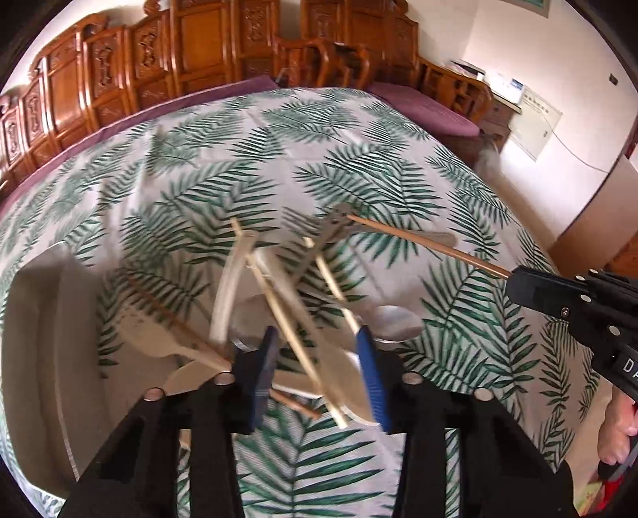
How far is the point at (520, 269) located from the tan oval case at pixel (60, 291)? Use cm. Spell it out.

not in view

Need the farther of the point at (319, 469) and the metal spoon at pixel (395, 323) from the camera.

the metal spoon at pixel (395, 323)

